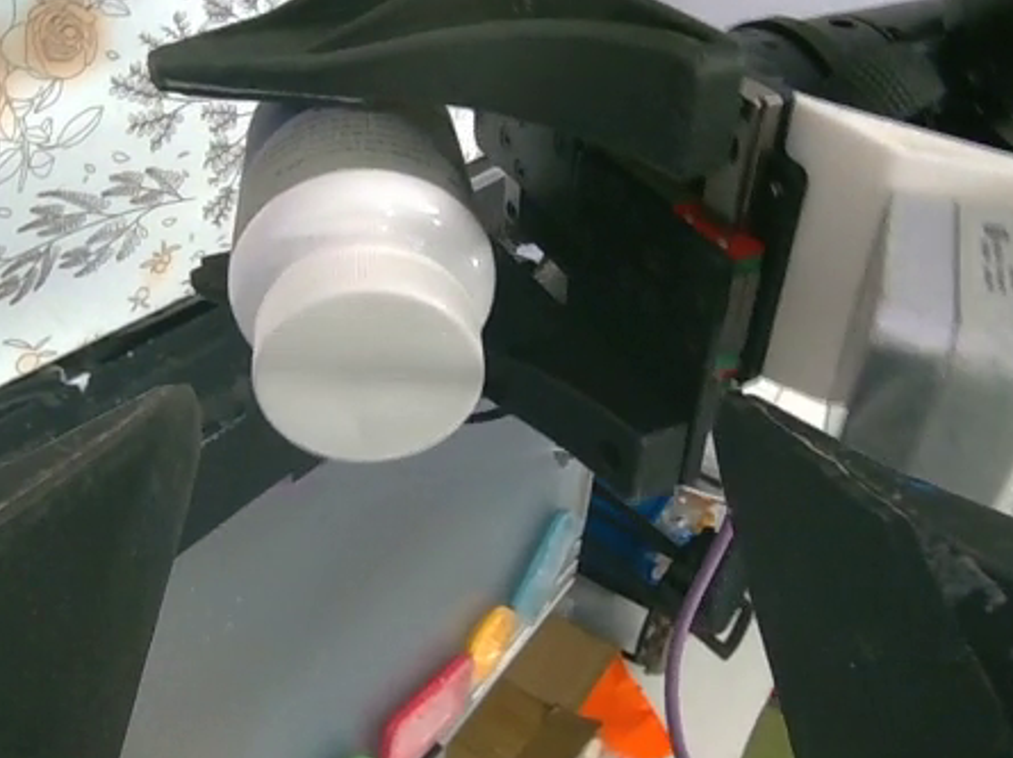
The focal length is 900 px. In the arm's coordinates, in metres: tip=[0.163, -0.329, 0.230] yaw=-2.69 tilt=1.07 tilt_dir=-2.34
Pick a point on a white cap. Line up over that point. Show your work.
White cap: at (369, 335)
Spot straight below the gripper: (424, 399)
Gap right in the picture: about -0.005 m
Gap up in the picture: about 0.013 m
Picture right, in the arm's axes = (cos(yaw), sin(yaw)) = (cos(-2.69), sin(-2.69)) = (-0.900, -0.436)
Picture up, in the arm's axes = (-sin(yaw), cos(yaw)) = (0.436, -0.900)
Move = gap right * picture right + gap up * picture up = -0.005 * (-0.900, -0.436) + 0.013 * (0.436, -0.900) = (0.010, -0.010) m
Goal = tip + move = (0.163, -0.329) + (0.010, -0.010) = (0.173, -0.339) m
Distance to move = sqrt(0.010^2 + (-0.010)^2) = 0.014 m
Lined up before moving (within 0.02 m)? 0.014 < 0.02, so yes
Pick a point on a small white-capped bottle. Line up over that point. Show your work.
Small white-capped bottle: at (363, 278)
Spot straight below the gripper: (424, 399)
Gap right in the picture: about -0.003 m
Gap up in the picture: about 0.023 m
Picture right, in the arm's axes = (cos(yaw), sin(yaw)) = (cos(-2.69), sin(-2.69)) = (-0.900, -0.436)
Picture up, in the arm's axes = (-sin(yaw), cos(yaw)) = (0.436, -0.900)
Move = gap right * picture right + gap up * picture up = -0.003 * (-0.900, -0.436) + 0.023 * (0.436, -0.900) = (0.013, -0.019) m
Goal = tip + move = (0.163, -0.329) + (0.013, -0.019) = (0.176, -0.348) m
Distance to move = sqrt(0.013^2 + (-0.019)^2) = 0.023 m
Lined up before moving (within 0.02 m)? 0.023 >= 0.02, so no
